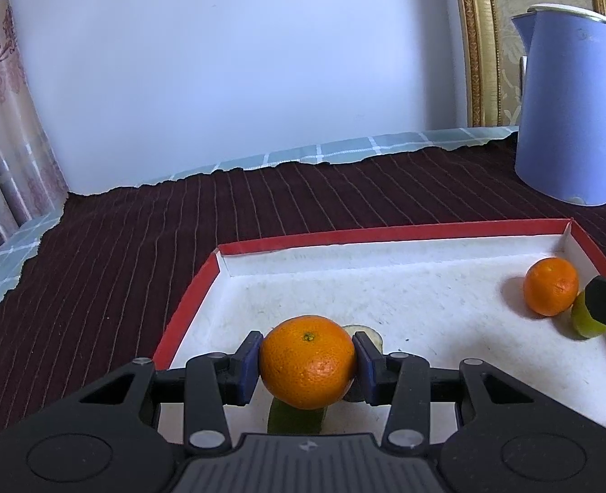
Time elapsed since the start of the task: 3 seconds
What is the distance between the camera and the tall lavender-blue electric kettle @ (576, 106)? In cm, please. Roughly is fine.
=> 26
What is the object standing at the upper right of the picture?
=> A blue kettle or pitcher
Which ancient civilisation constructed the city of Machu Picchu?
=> The Inca civilisation
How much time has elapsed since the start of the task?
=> 3 seconds
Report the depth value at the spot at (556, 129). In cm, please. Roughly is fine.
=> 29
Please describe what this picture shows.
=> A black gripper holds an orange fruit above a white, red-rimmed tray containing other produce, on a table with a dark striped cloth and a blue pitcher-like vessel.
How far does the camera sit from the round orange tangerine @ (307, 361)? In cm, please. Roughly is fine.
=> 12
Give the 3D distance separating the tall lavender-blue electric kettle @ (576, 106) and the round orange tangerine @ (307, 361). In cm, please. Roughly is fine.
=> 38
